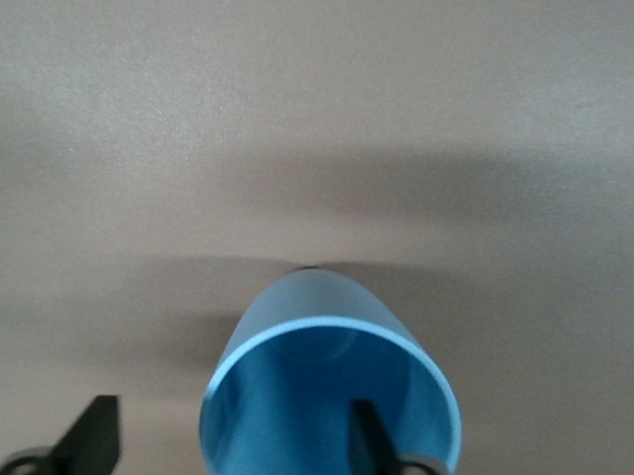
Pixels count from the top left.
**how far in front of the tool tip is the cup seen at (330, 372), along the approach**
The cup seen at (330, 372) is 80mm ahead.

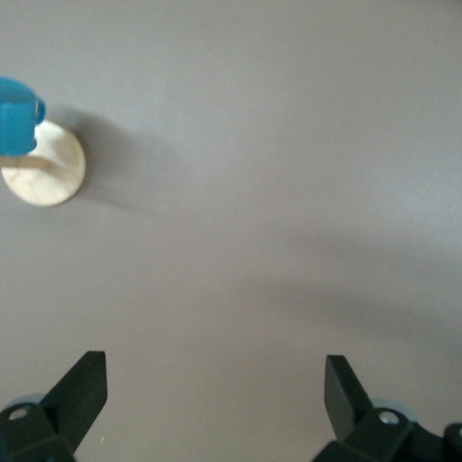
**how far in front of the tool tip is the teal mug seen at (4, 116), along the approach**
The teal mug seen at (4, 116) is 277mm ahead.

